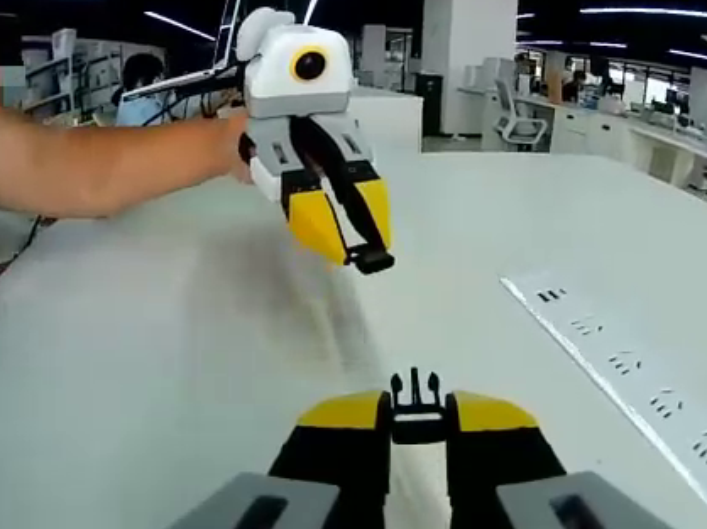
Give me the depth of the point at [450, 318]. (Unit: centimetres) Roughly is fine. 23 cm
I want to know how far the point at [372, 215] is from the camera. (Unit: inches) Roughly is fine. 8 in
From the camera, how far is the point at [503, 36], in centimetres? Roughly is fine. 379 cm
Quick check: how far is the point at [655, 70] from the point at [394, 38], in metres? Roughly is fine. 4.09 m
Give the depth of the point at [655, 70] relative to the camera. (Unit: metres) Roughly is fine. 3.14 m
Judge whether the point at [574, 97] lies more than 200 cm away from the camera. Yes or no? yes
